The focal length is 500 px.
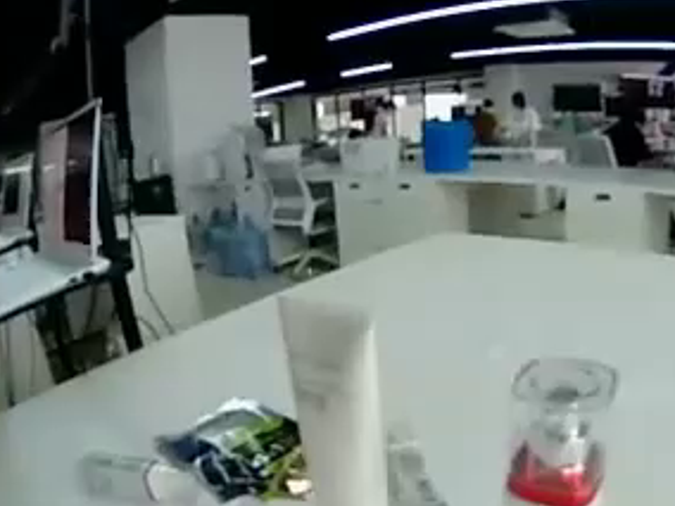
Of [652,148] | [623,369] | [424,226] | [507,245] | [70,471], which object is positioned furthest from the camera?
[652,148]

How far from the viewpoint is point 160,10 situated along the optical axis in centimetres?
437.8

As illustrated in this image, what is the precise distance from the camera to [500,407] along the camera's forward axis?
0.439 meters

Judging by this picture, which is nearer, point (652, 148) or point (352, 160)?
point (352, 160)

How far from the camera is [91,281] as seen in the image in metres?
0.677

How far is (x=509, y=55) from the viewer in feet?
17.053

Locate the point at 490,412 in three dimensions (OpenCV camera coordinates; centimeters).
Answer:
(14.2, 14.9, 43.4)

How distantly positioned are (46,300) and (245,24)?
498.1 cm

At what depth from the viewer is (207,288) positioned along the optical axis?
3705 mm

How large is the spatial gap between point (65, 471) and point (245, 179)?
12.602ft

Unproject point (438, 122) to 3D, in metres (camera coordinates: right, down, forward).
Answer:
(0.595, -0.814, 2.947)

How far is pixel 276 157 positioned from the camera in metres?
3.804

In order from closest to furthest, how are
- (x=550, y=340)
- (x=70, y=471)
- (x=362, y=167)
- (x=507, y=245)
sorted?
(x=70, y=471) → (x=550, y=340) → (x=507, y=245) → (x=362, y=167)

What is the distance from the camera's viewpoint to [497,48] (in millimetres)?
5216

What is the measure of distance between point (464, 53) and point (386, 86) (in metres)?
0.981

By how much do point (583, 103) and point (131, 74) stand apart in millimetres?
4837

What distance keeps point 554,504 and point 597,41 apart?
602.9 centimetres

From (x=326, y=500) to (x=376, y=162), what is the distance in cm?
312.7

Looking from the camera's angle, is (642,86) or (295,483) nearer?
(295,483)

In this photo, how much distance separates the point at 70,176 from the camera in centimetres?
74.7

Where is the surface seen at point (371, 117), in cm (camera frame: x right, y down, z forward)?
(33.8, -147.3, 525.8)

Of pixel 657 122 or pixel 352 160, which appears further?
pixel 657 122

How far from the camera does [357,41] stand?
5.406m
